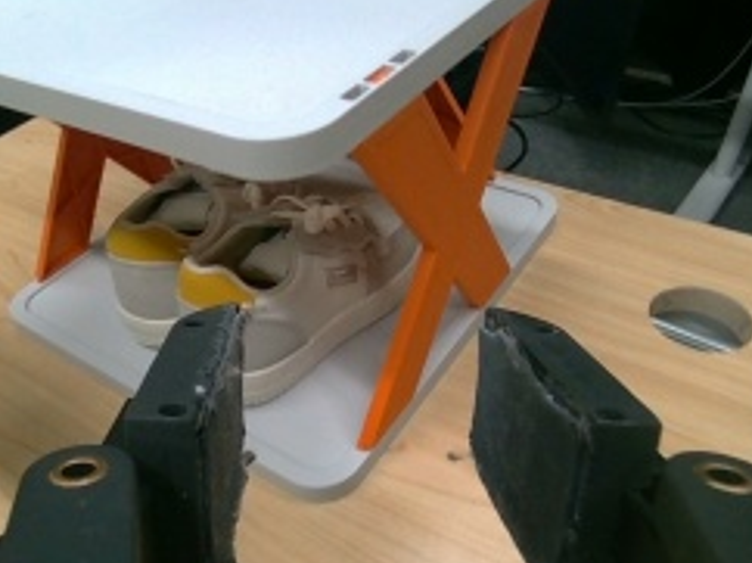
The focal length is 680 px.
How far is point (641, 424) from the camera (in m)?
0.074
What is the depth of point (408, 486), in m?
0.295
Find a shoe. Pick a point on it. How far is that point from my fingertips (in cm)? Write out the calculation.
Where the fingertips would meet: pixel (359, 378), depth ~ 11.2 cm
Shoe: pixel (315, 262), depth ~ 30.9 cm
Ahead = object depth - fingertip depth = 30.9 - 11.2 = 19.7 cm
Right of the fingertips ~ -0.5 cm
Down from the fingertips ~ -4.1 cm
Total distance = sqrt(ahead**2 + right**2 + down**2) = sqrt(19.7**2 + (-0.5)**2 + (-4.1)**2) = 20.1 cm
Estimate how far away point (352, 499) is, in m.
0.294
